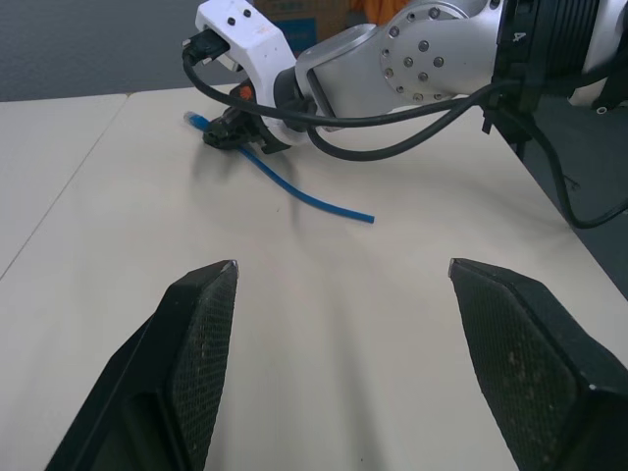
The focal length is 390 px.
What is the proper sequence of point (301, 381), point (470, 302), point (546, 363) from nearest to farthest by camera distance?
point (546, 363) → point (470, 302) → point (301, 381)

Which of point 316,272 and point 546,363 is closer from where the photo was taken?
point 546,363

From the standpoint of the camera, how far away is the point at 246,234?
28.8 cm

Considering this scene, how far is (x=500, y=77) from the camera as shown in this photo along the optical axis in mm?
209

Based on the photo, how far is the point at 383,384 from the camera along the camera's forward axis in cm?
20.0

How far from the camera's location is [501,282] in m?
0.078

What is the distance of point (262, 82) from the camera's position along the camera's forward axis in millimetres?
278

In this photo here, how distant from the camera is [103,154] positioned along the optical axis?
1.275ft

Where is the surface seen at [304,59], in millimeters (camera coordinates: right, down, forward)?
(-6, -119, 257)

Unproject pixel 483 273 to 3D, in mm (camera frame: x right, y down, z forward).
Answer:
(37, 8, 85)

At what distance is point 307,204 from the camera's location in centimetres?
30.9

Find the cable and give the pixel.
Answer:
(315, 200)

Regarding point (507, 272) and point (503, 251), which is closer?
point (507, 272)

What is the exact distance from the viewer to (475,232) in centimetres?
27.9

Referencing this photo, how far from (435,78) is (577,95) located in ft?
0.246

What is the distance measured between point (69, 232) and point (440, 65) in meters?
0.297

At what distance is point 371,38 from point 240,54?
94 mm

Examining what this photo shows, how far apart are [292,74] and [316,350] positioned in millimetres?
189
